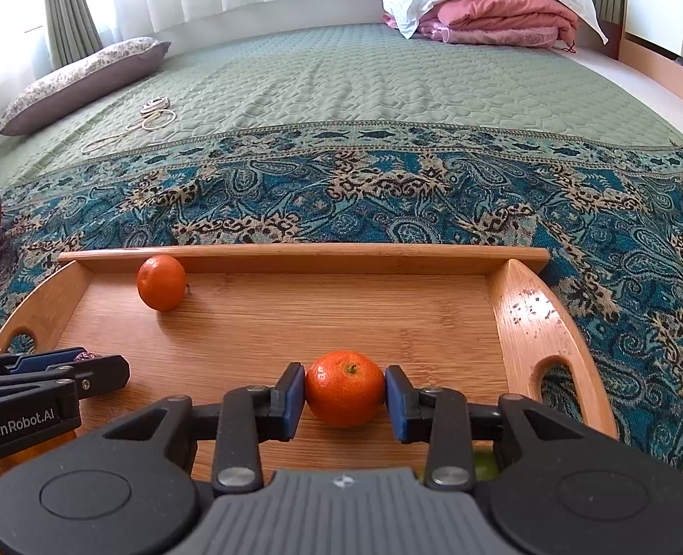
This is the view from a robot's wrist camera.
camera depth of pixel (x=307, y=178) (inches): 12.9
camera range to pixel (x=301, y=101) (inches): 19.9
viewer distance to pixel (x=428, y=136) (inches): 15.0
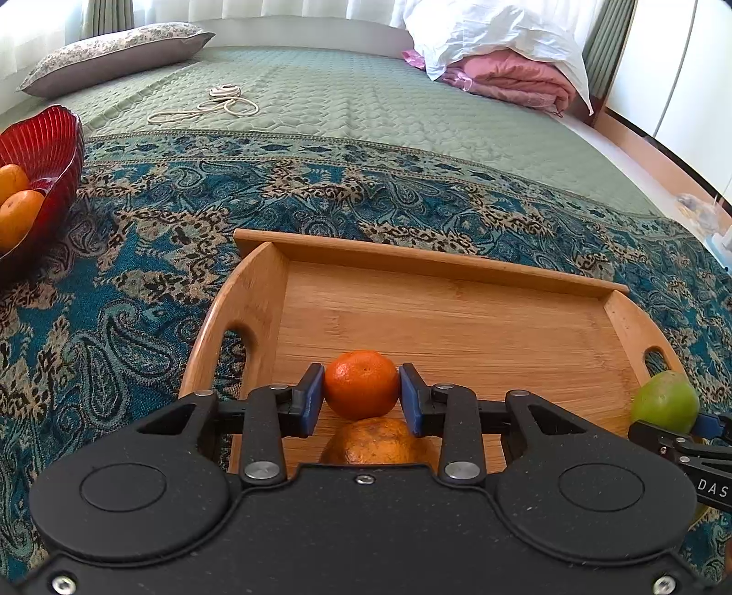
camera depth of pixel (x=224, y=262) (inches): 9.4
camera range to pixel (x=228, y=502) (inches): 1.9
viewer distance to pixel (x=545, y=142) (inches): 27.8
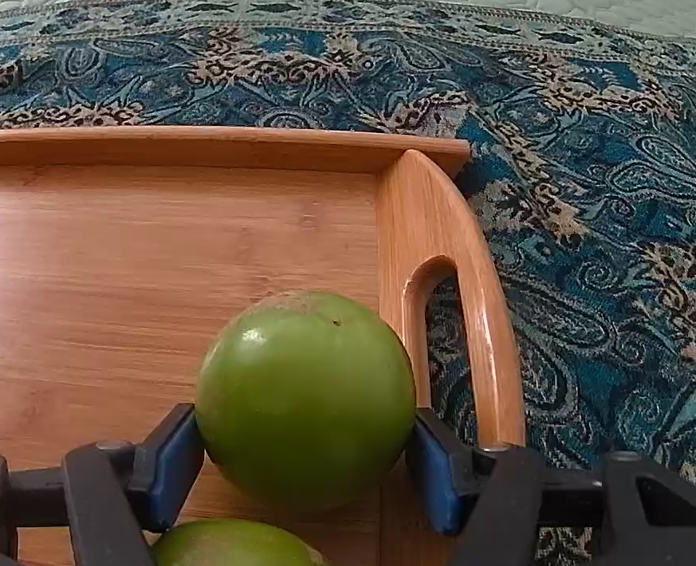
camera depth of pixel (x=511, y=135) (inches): 12.7
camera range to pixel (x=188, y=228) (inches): 9.5
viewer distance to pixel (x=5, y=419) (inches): 6.9
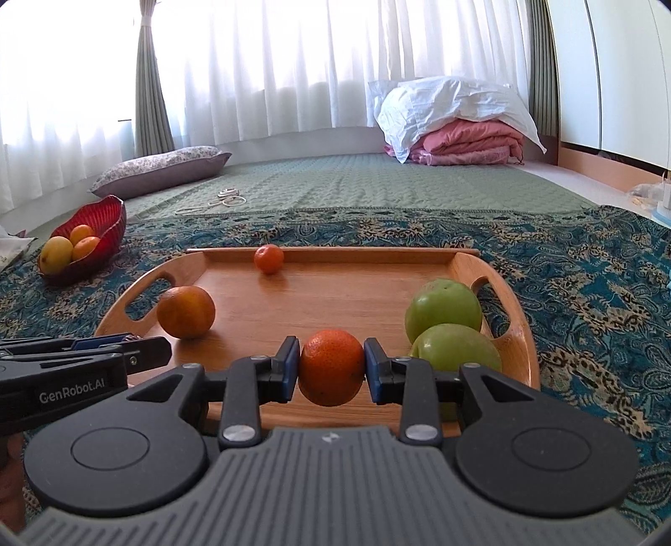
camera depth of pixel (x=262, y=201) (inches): 29.2
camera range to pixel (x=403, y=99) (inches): 47.8
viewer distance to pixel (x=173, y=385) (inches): 3.0
